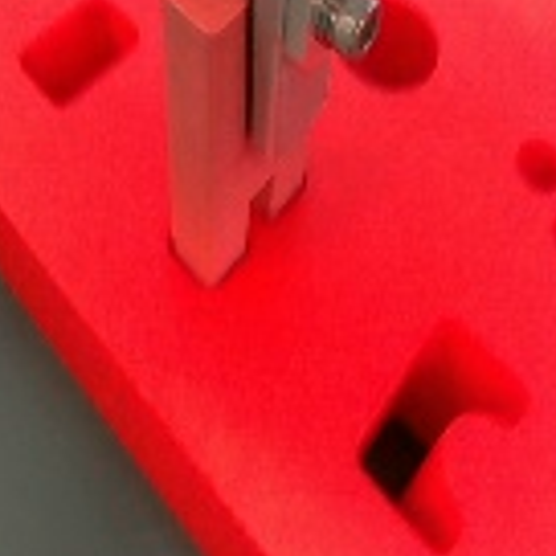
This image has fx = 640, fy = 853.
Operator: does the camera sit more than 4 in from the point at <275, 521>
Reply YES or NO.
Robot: YES
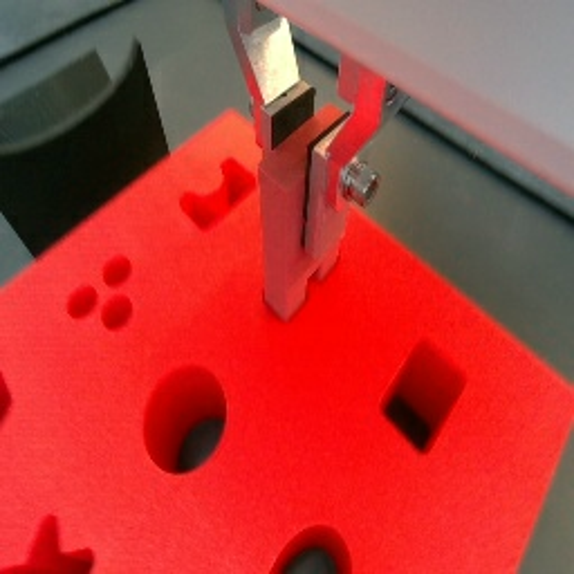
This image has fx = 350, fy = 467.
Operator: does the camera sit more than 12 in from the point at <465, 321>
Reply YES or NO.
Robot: NO
